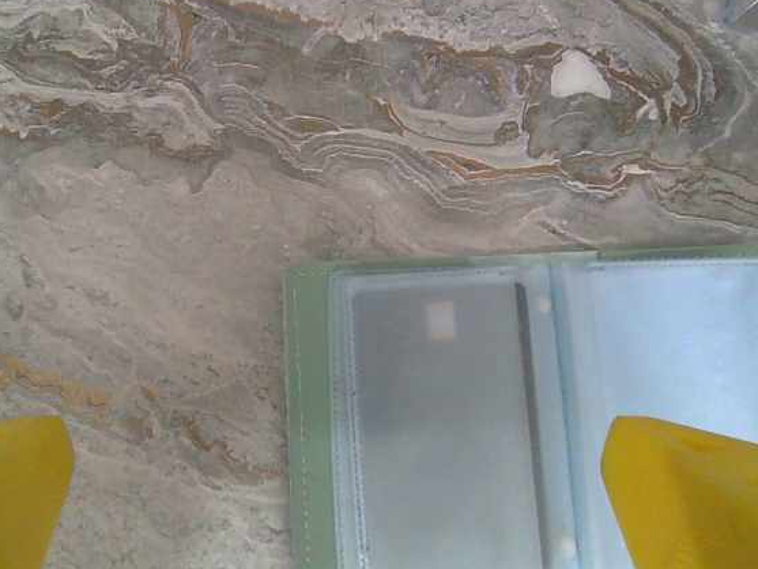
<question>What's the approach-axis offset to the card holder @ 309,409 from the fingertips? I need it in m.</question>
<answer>approx. 0.055 m</answer>
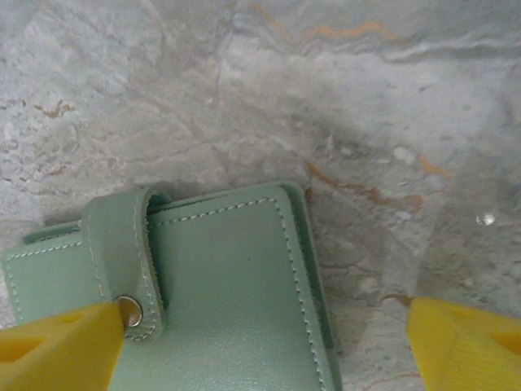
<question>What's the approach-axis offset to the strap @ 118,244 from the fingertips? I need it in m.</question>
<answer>approx. 0.012 m</answer>
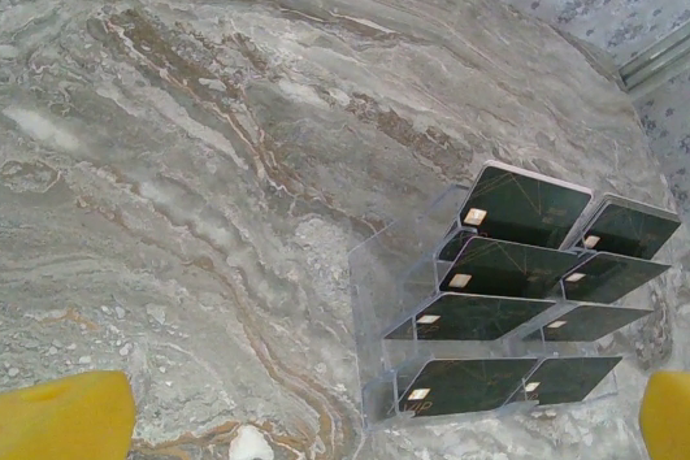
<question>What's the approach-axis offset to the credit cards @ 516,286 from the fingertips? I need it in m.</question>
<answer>approx. 0.171 m</answer>
